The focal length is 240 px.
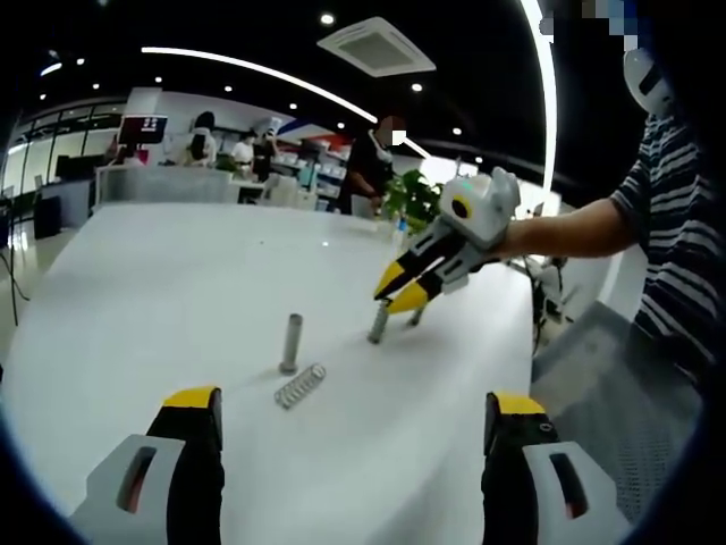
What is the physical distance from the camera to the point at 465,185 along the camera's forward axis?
8.36 inches

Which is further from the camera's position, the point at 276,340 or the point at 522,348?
the point at 522,348

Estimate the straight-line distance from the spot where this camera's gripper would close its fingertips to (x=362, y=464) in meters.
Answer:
0.072

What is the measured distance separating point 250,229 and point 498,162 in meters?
4.977

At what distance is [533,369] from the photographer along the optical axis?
34.3 centimetres

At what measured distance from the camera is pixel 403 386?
224 millimetres

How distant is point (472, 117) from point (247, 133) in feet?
13.888

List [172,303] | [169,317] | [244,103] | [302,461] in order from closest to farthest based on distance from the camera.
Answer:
[302,461] → [169,317] → [172,303] → [244,103]

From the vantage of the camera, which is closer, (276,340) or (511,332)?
(276,340)

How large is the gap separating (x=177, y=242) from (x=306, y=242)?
0.345m

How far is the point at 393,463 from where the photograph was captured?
138 mm

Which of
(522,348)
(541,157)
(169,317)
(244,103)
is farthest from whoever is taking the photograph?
(244,103)

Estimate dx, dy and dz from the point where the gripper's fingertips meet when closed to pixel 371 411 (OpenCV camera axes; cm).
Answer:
(0.7, 5.3, 7.0)

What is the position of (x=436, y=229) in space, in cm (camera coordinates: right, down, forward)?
(9.4, -6.4, 27.9)

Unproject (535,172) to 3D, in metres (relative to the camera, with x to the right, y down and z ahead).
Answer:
(3.412, -2.123, 3.358)

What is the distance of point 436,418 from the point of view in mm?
190

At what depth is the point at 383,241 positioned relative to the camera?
983 millimetres

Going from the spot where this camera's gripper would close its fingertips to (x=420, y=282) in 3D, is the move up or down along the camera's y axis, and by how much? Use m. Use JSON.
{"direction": "up", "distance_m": 0.058}

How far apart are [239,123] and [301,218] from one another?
4.493 m

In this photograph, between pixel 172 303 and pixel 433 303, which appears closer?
pixel 172 303

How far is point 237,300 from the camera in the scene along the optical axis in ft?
0.938

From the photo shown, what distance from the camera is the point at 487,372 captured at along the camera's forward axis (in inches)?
10.84

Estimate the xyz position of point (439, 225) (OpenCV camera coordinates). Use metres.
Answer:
(0.099, -0.070, 0.280)

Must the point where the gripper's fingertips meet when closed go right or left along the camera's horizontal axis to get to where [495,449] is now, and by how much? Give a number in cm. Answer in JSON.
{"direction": "right", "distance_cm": 4.4}

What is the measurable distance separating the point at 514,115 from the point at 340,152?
3.845 meters

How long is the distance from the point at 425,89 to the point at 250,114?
342.1cm

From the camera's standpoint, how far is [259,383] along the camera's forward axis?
17.9cm
